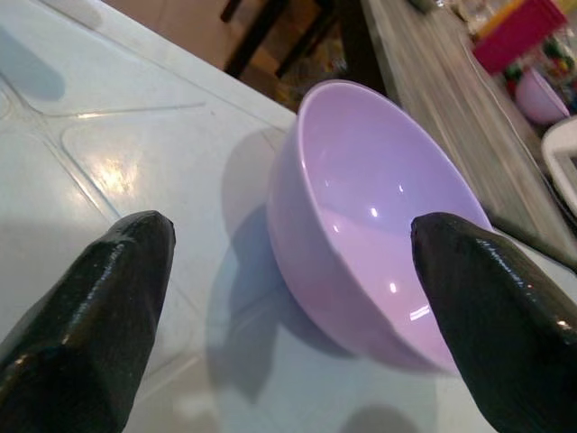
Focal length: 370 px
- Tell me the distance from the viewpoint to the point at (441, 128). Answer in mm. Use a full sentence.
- Looking through the camera, the point at (441, 128) is about 410 millimeters away.
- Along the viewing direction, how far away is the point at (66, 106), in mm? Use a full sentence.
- The distance between the lens and the point at (66, 106) is 161 millimeters.
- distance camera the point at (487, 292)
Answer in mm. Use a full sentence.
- The z-distance from the camera to the point at (487, 292) is 70 millimeters.
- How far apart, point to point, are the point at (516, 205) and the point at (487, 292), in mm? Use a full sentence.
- Between the point at (516, 205) and the point at (487, 292), the distance is 398 millimeters.
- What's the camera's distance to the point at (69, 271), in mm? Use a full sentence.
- The point at (69, 271) lies at roughly 72 millimeters from the camera.
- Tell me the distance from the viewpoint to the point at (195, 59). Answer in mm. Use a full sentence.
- Along the camera's viewing axis, the point at (195, 59) is 219 millimeters out.
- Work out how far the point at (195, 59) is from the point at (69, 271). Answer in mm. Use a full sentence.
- A string stretched from the point at (195, 59) to the point at (69, 271) would measure 180 millimeters.
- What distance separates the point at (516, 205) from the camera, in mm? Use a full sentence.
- The point at (516, 205) has a depth from the camera of 404 millimeters.
